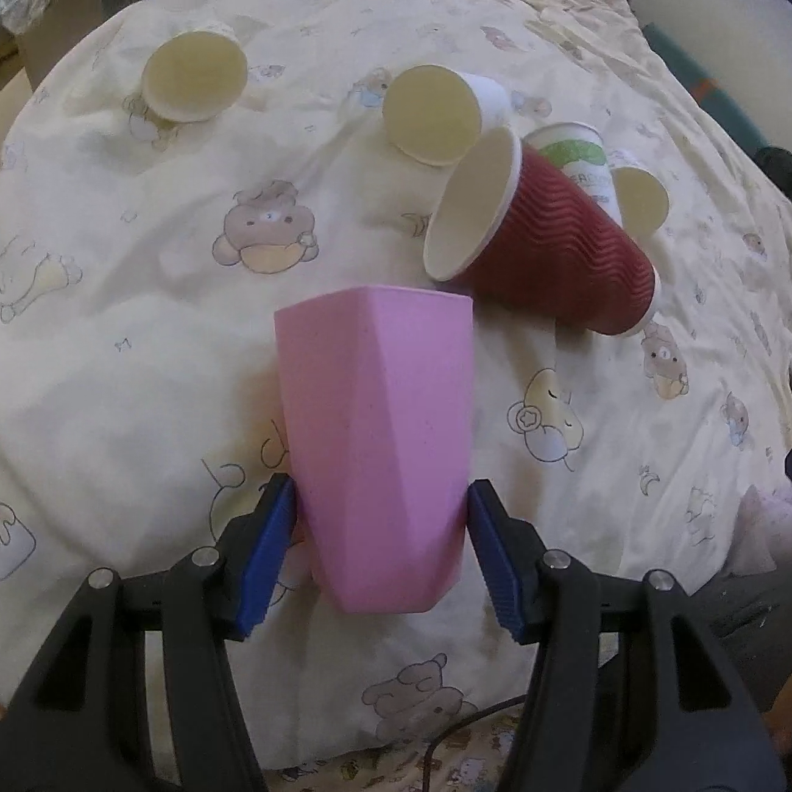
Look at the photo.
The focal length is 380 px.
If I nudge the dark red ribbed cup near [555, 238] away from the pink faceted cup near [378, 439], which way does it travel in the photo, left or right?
right
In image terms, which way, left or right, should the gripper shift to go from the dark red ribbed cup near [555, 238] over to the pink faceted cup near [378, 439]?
left
